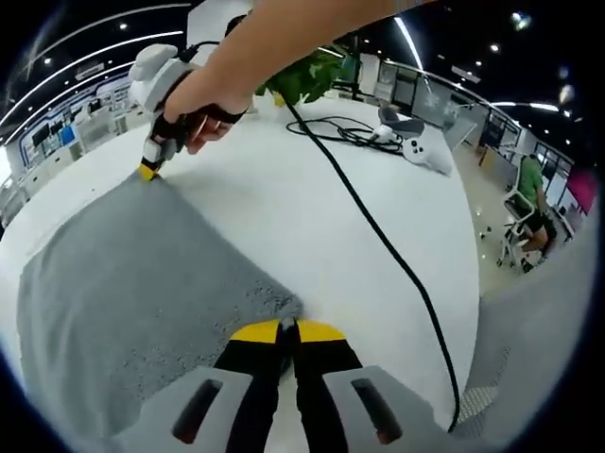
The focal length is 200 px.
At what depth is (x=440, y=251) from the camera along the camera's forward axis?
7.53 inches

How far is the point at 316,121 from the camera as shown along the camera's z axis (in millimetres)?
548

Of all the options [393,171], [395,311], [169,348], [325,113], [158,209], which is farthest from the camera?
[325,113]

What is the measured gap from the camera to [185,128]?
20.0 centimetres

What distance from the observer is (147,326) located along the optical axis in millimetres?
105

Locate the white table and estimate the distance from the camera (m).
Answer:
(312, 208), 0.226 m

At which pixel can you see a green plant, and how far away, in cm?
(307, 76), 39.2 cm

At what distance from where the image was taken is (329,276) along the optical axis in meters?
0.161

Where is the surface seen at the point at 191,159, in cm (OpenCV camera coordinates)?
(-18.8, -12.5, 30.8)

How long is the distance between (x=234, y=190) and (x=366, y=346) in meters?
0.221

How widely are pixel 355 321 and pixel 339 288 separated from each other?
31 millimetres

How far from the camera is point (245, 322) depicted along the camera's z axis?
12.0 centimetres

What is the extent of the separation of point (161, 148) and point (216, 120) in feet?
0.253

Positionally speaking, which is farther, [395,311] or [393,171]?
[393,171]

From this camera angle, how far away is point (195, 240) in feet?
0.540

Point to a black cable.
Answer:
(385, 242)

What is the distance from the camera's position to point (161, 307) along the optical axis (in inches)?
4.65

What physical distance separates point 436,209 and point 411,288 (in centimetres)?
17.6

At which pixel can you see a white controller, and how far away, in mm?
(421, 146), 365 mm

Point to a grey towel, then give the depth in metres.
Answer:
(133, 274), 0.131 metres

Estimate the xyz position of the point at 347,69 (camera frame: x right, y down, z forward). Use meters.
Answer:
(0.422, -1.342, 1.233)
